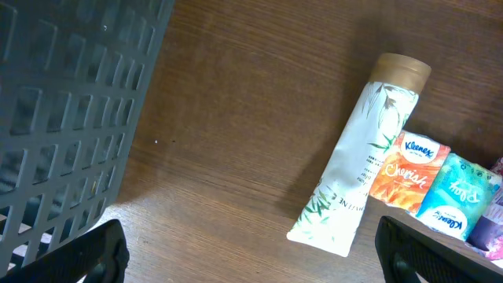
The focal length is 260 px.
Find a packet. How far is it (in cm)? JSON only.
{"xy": [416, 157], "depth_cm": 25.3}
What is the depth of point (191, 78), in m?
0.299
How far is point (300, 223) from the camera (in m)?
0.268
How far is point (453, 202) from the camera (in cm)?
24.9
